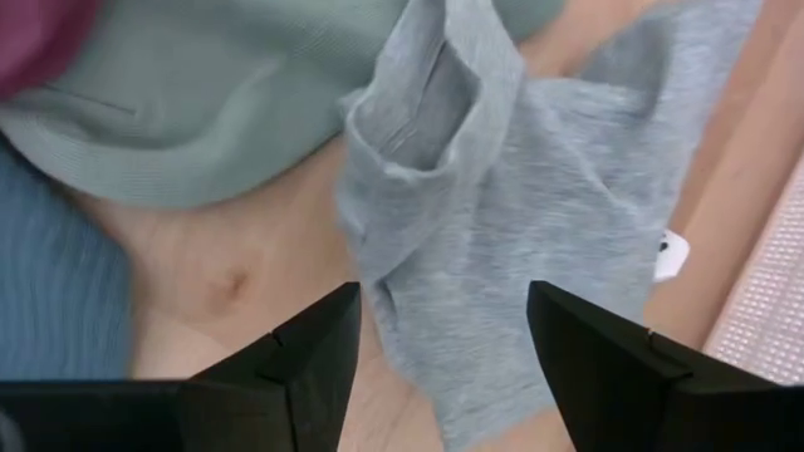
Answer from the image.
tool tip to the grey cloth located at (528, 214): 59 mm
